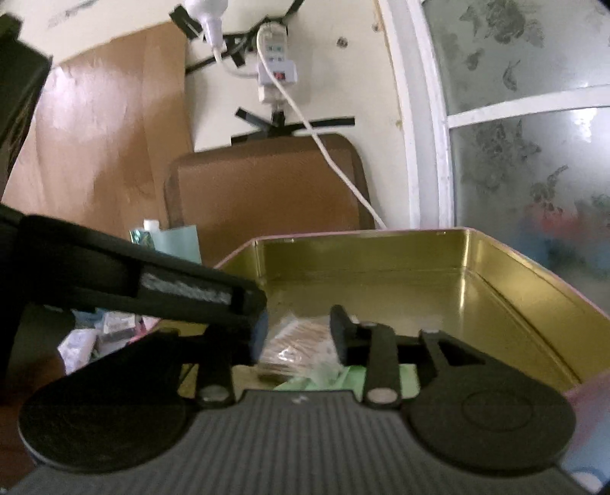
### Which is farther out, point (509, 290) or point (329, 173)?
point (329, 173)

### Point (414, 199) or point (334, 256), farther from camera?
point (414, 199)

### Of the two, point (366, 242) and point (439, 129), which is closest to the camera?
point (366, 242)

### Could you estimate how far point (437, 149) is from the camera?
around 46.3 centimetres

